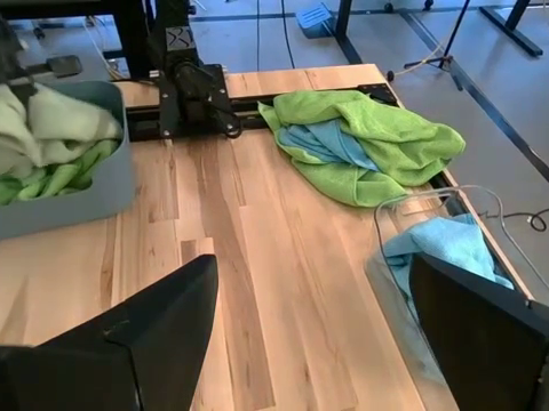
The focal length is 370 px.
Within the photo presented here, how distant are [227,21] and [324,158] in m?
2.584

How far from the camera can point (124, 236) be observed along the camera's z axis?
522mm

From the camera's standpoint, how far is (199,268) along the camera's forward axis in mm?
94

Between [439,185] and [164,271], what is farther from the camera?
[439,185]

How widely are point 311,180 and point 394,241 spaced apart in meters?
0.191

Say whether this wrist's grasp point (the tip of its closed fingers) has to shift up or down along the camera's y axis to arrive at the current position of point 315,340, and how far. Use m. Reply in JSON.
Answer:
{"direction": "down", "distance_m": 0.143}

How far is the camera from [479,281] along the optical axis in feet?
0.275

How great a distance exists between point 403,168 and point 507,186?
1.561 meters

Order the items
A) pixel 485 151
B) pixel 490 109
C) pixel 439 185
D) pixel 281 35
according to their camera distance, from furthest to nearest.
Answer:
pixel 281 35 > pixel 490 109 > pixel 485 151 > pixel 439 185

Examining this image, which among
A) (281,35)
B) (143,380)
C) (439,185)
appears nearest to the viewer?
(143,380)

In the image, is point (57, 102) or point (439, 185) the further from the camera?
point (439, 185)

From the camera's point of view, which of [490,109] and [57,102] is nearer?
[57,102]

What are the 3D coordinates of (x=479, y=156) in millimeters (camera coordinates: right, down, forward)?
(1101, -261, 1953)

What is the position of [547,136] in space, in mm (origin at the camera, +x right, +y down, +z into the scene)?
(1580, -401, 2089)

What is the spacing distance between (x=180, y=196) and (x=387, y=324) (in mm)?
346

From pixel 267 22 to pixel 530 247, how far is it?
7.583 feet

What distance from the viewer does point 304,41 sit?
8.663ft

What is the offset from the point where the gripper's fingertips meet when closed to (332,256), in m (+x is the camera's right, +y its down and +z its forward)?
(0.067, 0.052, 0.406)

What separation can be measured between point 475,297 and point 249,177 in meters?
0.538

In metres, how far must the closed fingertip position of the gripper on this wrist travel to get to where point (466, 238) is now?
0.363

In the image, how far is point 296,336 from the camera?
442mm

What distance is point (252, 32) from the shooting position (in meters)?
2.704

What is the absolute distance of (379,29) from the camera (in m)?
2.813

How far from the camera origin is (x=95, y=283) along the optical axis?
1.560 ft

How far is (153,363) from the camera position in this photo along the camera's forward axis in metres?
0.067

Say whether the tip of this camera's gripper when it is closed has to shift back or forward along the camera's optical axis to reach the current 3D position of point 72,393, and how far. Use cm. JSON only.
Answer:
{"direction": "back", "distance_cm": 6.3}

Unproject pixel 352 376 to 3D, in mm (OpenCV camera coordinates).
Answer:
(89, 194, 416)
